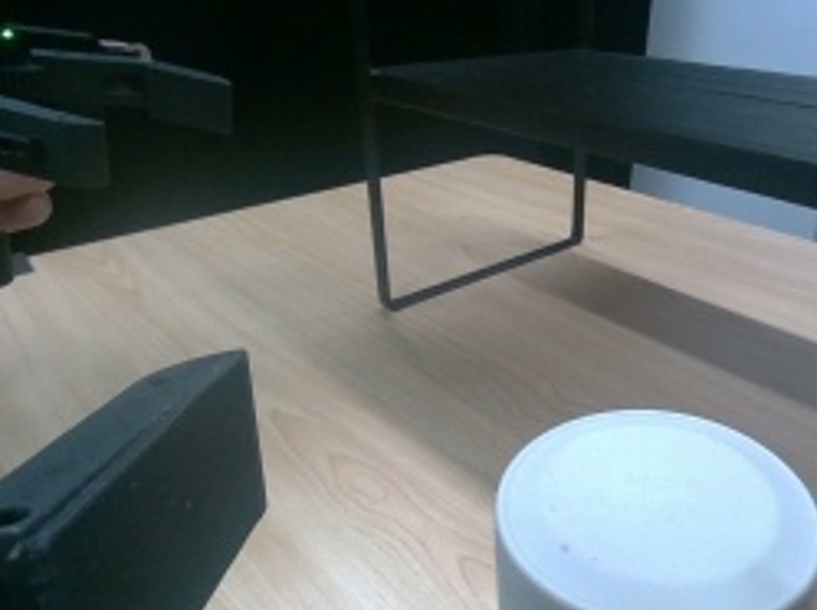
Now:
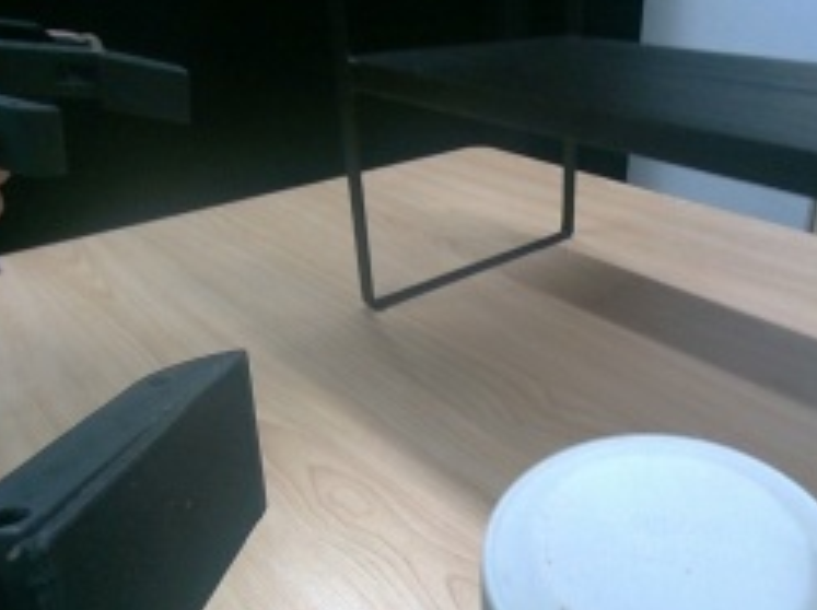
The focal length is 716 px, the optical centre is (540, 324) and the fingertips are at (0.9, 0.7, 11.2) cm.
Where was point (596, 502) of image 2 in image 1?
[593, 463]
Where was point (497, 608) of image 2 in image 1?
[508, 546]
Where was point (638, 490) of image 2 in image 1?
[629, 453]
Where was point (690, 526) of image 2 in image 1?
[674, 483]
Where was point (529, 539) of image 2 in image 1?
[536, 491]
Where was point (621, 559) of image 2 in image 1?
[614, 507]
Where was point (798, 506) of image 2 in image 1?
[772, 471]
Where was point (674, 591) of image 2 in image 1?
[659, 534]
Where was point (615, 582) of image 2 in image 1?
[608, 525]
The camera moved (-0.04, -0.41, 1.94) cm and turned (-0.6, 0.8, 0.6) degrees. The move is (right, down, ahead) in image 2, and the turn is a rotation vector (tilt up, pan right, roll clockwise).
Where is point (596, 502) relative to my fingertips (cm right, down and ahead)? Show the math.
Match in image 1: (593, 463)
Lens distortion: small
With the camera's turn undone = (593, 463) rotated by (0.6, -0.8, -0.6) degrees = (584, 455)
Shift in y = 455 - 502 = -47 px
Pixels from centre = 455 - 324 = 131 px
Depth = (focal length × move down - pixels from centre × move ahead) / shift = (716 × (-0.41) - 131 × 1.94) / (-47) = (-293.56 - 254.14) / (-47) = -547.7 / (-47) = 11.7 cm
Right of the camera = (x - centre x) × depth / focal length = (596 - 540) × 11.7 / 716 = 0.9 cm
Down from the camera = (y - centre y) × depth / focal length = (502 - 324) × 11.7 / 716 = 2.9 cm
From the fingertips = (right, down, depth) - fingertips = (0.9, 2.9, 11.7) - (0.9, 0.7, 11.2) = (0.0, 2.2, 0.5) cm
Between the fingers? no
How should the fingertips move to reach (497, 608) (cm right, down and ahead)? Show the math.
Match in image 1: (508, 546)
Lens distortion: small
With the camera's turn undone = (508, 546) rotated by (0.6, -0.8, -0.6) degrees = (500, 538)
Shift in y = 538 - 608 = -70 px
Pixels from centre = 538 - 324 = 214 px
Depth = (focal length × move down - pixels from centre × move ahead) / shift = (716 × (-0.41) - 214 × 1.94) / (-70) = (-293.56 - 415.16) / (-70) = -708.72 / (-70) = 10.1 cm
Right of the camera = (x - centre x) × depth / focal length = (497 - 540) × 10.1 / 716 = -0.6 cm
Down from the camera = (y - centre y) × depth / focal length = (608 - 324) × 10.1 / 716 = 4.0 cm
From the fingertips = (right, down, depth) - fingertips = (-0.6, 4.0, 10.1) - (0.9, 0.7, 11.2) = (-1.5, 3.3, -1.1) cm
Between the fingers? no
